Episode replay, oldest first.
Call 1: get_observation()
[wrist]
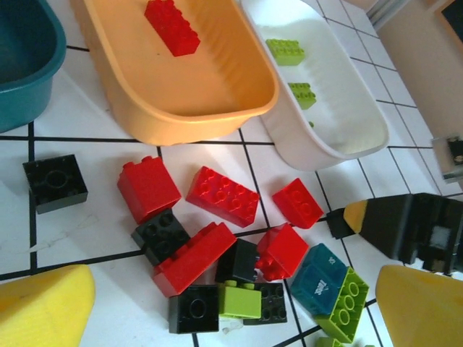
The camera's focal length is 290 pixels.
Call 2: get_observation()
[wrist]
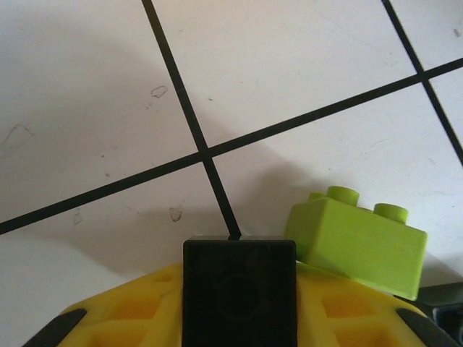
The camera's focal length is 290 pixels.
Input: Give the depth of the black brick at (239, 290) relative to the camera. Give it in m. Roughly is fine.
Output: 0.08
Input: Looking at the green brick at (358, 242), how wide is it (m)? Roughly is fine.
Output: 0.02
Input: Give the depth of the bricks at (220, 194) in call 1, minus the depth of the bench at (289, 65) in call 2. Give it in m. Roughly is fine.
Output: 0.14
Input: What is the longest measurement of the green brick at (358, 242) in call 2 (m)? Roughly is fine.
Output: 0.04
